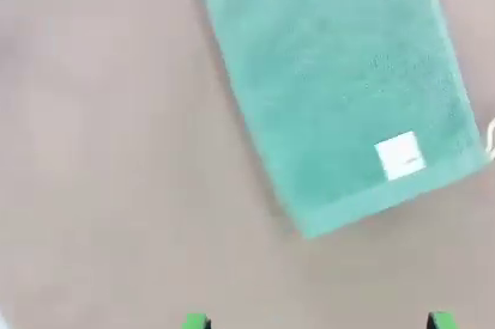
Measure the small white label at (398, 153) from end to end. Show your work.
True size ≈ 3.2 cm
Edge pixels: (393, 138), (407, 174)
Size in pixels = √((407 − 393)² + (174 − 138)²) = 39 px
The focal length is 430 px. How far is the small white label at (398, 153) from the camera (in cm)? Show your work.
Depth = focal length × true size ÷ size in pixels = 430 × 3.2 ÷ 39 = 35.3 cm
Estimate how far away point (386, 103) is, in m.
0.332
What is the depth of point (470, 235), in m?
0.369
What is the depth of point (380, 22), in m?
0.313
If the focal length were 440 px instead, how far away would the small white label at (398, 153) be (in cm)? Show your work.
Depth = focal length × true size ÷ size in pixels = 440 × 3.2 ÷ 39 = 36.1 cm
